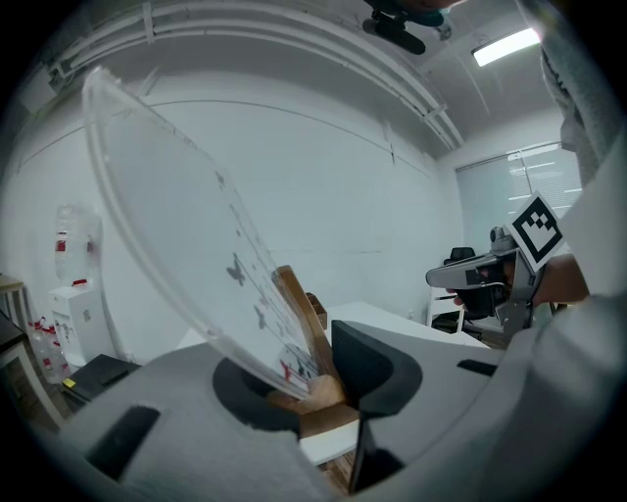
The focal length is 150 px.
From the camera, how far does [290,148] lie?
0.914 metres

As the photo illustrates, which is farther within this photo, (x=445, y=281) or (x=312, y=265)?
(x=312, y=265)

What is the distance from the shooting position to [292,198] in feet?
3.014

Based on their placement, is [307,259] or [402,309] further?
[402,309]

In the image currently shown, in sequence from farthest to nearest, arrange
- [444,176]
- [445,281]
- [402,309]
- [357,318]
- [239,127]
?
[444,176], [402,309], [239,127], [357,318], [445,281]

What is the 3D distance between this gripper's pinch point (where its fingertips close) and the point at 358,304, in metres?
0.806

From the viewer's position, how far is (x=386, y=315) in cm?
65.6

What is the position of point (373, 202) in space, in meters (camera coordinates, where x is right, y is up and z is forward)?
(0.523, 0.425, 1.212)

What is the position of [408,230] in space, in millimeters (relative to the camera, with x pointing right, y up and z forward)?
(1001, 213, 1417)

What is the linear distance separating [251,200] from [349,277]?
856 mm

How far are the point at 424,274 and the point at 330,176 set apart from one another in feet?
5.218

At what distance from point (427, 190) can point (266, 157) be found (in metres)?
2.081

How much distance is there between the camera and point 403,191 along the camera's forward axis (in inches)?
55.68

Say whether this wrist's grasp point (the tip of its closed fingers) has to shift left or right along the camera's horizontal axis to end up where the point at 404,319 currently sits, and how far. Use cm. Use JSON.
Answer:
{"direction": "right", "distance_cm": 41.0}

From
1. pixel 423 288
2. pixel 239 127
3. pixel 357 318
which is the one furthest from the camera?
pixel 423 288

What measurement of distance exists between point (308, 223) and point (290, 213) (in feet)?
0.433

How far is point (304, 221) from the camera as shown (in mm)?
948

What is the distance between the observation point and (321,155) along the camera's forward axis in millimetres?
1014

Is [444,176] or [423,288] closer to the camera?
[423,288]

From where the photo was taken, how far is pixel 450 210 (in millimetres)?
1927

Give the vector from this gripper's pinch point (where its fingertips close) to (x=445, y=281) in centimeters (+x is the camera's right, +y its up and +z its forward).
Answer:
(17.6, 1.0, 5.5)

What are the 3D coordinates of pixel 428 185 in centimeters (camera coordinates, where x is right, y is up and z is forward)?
(164.5, 93.7, 171.6)

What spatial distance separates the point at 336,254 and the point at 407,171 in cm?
144.5

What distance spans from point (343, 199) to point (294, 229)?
0.461 m

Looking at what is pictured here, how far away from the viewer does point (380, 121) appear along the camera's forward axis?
136.2cm

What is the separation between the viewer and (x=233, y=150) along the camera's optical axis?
0.761 m

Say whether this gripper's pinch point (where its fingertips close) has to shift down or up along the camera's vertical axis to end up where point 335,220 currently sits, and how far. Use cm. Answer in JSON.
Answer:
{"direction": "up", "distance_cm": 27.5}
